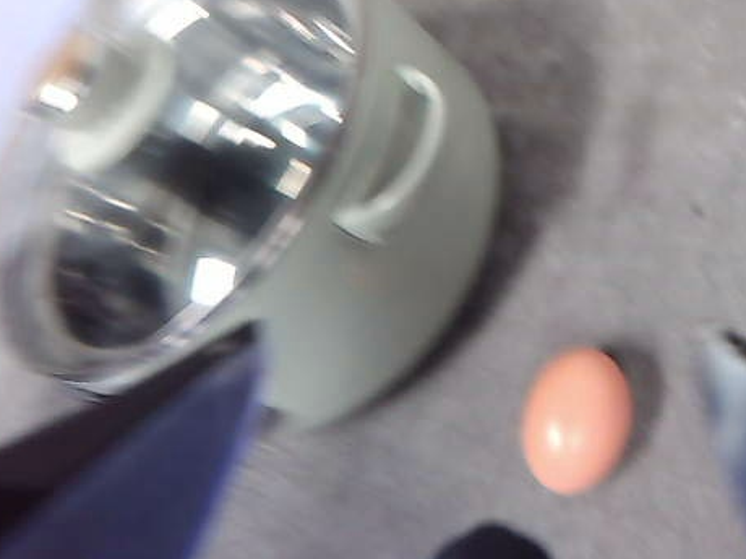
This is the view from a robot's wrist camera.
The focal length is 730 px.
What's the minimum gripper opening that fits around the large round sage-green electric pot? 20.7 cm
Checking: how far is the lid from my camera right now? 42.4 cm
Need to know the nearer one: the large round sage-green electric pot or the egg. the egg
